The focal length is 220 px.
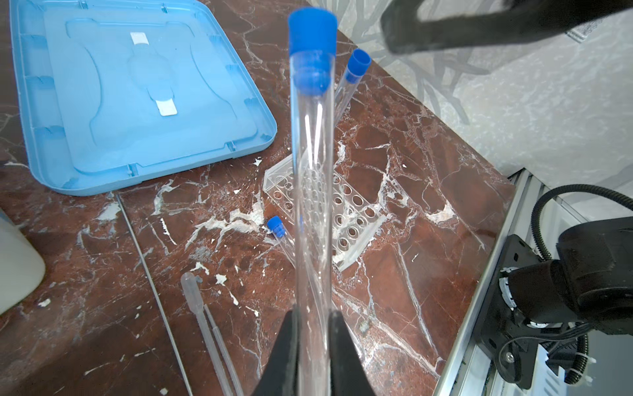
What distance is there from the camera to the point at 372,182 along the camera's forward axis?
0.338m

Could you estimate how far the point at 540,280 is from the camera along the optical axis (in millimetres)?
258

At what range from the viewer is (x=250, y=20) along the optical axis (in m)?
0.457

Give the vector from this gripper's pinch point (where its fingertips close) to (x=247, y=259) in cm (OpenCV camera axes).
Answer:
(-7.0, 1.0, 13.9)

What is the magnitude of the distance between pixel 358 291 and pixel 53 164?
1.085ft

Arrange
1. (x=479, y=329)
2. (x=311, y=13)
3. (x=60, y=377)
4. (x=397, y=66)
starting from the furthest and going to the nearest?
(x=397, y=66) > (x=479, y=329) > (x=60, y=377) > (x=311, y=13)

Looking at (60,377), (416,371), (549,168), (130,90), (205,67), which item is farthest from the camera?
(549,168)

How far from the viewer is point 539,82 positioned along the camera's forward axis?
0.413 m

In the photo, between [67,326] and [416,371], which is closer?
[67,326]

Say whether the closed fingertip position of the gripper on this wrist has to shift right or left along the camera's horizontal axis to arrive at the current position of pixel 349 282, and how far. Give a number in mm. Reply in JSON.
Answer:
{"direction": "right", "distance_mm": 39}

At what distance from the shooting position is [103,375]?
0.164 m

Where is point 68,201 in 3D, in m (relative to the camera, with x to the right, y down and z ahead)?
(-0.236, 0.003, 0.211)

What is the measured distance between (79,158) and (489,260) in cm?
52.8

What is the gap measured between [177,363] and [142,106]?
272 mm

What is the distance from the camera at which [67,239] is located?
0.646 feet

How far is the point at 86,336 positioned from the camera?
0.172m

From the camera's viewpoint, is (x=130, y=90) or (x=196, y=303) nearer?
(x=196, y=303)

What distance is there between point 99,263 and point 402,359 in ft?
0.991

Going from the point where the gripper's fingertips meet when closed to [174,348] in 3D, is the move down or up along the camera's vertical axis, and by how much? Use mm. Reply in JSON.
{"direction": "down", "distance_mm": 65}

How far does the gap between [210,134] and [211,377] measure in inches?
9.55

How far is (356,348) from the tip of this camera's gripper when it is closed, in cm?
16.3

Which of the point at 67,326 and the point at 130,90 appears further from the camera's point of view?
the point at 130,90

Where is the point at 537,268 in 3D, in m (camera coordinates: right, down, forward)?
(0.268, 0.080, 0.266)

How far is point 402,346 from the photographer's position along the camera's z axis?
236 millimetres

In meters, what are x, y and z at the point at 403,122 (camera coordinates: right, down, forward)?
(0.175, -0.139, 0.440)

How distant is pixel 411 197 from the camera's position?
1.141 feet

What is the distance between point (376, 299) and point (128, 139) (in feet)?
1.078
